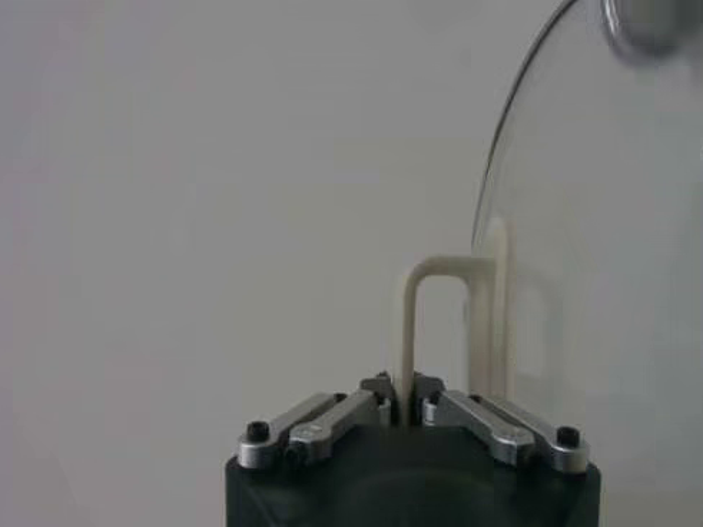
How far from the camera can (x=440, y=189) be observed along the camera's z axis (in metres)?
0.55

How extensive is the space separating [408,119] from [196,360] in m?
0.38

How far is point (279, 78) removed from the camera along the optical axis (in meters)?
0.57

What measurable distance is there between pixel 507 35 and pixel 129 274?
1.750ft

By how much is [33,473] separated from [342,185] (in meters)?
0.51

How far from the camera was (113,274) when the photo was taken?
58.6 centimetres

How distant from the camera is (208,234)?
0.58 metres

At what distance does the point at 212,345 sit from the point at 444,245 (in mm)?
300

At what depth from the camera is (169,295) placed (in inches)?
22.70

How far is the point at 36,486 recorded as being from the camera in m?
0.59

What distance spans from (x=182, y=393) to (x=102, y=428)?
0.355ft

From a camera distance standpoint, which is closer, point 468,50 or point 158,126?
point 468,50

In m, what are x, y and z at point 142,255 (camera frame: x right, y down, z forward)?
(-0.251, -0.009, 0.584)

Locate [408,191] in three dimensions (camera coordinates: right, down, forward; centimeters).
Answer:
(6.8, -8.5, 55.3)

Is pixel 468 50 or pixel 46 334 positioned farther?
pixel 46 334

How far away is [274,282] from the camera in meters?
0.57

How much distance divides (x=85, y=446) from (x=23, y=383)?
10.7 cm

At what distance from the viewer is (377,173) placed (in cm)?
55.7

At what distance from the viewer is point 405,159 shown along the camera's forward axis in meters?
0.55

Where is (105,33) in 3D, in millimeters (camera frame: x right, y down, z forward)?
(-301, -281, 594)
